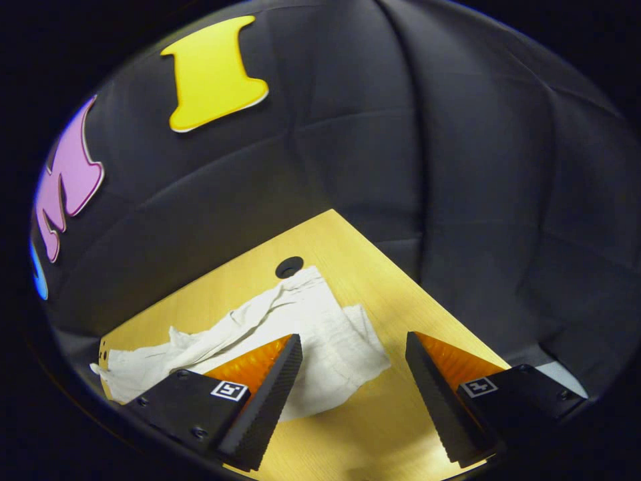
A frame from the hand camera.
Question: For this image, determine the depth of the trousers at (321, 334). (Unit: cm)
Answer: 21.1 centimetres from the camera.

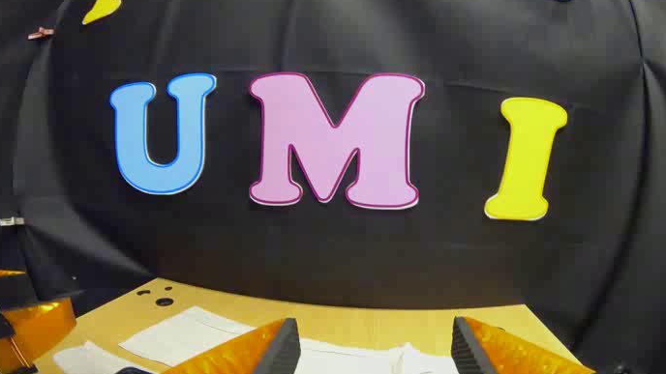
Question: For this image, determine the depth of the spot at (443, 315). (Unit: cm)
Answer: 71.0 centimetres from the camera.

